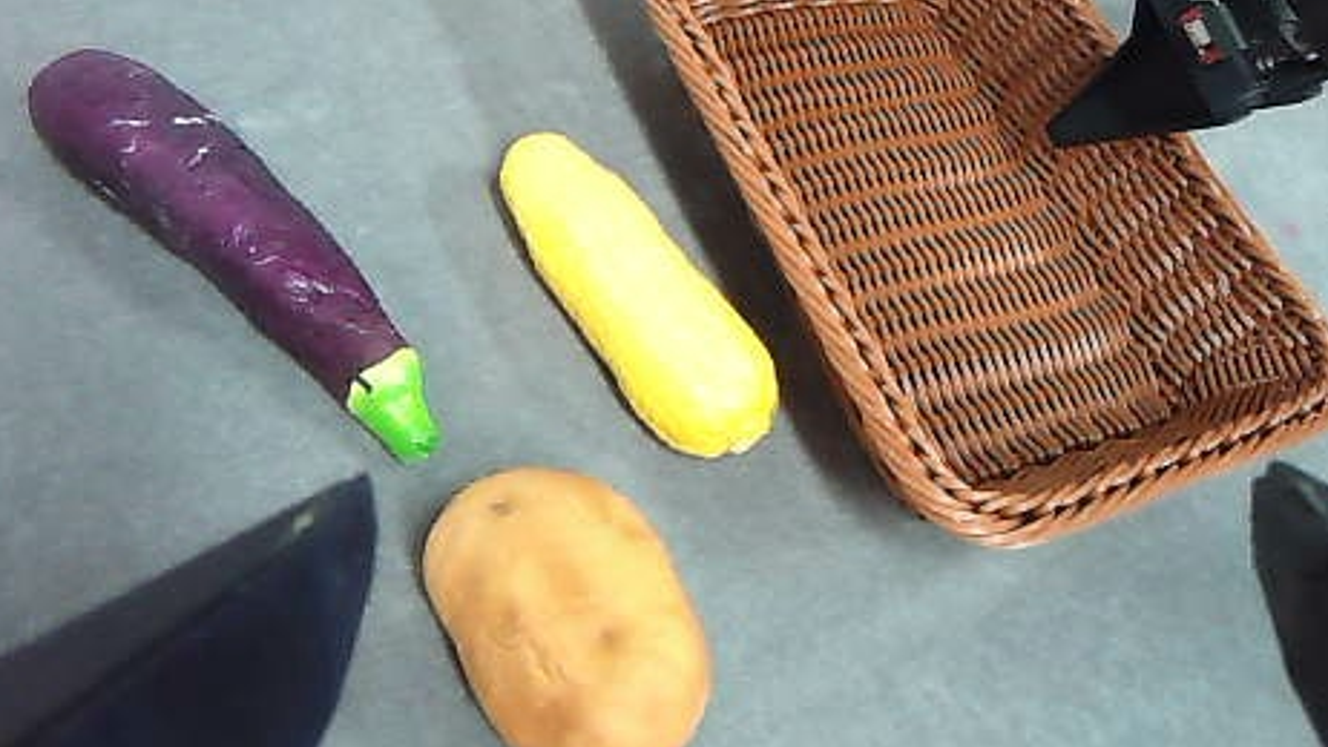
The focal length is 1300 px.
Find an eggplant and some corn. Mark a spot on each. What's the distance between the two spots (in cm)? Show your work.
Eggplant: pixel (231, 242), depth ≈ 38.8 cm
Corn: pixel (636, 291), depth ≈ 42.2 cm
Difference across the image ≈ 11.6 cm
Depth difference = 42.2 - 38.8 = 3.4 cm
Total distance = √(difference across the image² + depth difference²) = √(11.6² + 3.4²) = 12.1 cm
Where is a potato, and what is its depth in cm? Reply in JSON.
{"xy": [567, 627], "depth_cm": 33.0}
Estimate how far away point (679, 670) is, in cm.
33.8
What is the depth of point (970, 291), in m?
0.511
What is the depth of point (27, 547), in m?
0.353
